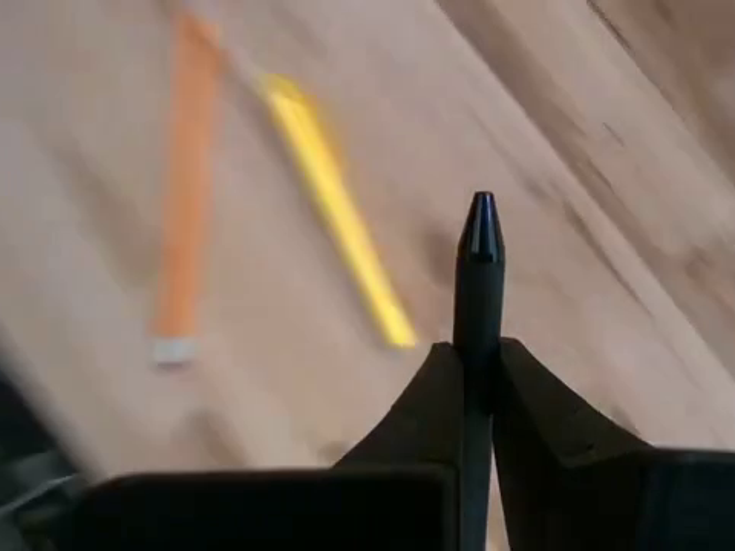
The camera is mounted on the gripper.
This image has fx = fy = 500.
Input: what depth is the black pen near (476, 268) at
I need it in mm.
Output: Maybe 91 millimetres.
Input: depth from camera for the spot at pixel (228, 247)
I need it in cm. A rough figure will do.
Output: 25 centimetres, roughly.
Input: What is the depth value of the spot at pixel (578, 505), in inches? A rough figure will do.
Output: I'd say 2 inches.
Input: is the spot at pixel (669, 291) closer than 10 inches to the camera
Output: Yes.
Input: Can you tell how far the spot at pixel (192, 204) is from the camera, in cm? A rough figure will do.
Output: About 25 centimetres from the camera.
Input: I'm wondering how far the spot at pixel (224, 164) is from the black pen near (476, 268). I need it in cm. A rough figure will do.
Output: Just about 18 centimetres.
